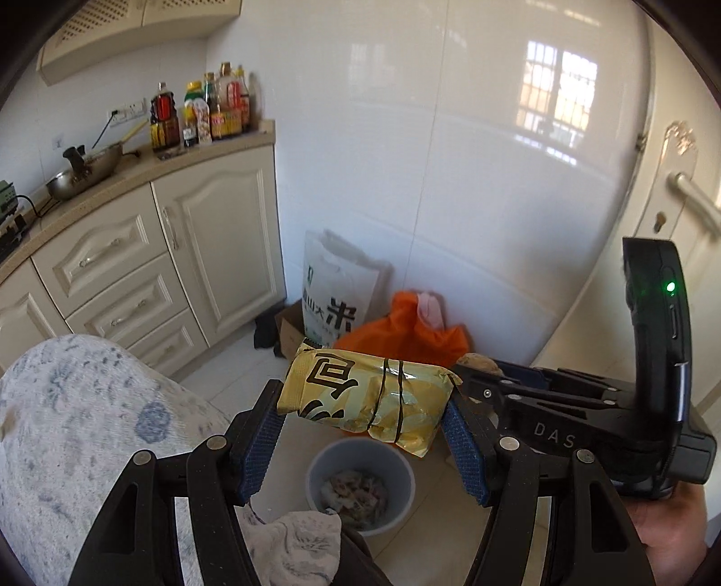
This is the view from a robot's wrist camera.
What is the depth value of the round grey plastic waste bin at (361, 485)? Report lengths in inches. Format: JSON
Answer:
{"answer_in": 27.4}
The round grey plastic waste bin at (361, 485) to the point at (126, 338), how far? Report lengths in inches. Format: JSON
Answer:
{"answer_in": 33.3}
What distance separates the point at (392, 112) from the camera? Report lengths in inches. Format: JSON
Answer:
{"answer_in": 19.8}
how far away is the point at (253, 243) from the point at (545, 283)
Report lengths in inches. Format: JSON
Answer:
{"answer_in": 36.0}
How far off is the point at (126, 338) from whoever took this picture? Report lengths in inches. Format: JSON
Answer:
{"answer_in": 25.7}
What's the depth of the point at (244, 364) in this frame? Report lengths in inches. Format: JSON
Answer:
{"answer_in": 41.3}
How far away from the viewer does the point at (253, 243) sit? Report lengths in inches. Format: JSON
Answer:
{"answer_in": 36.9}
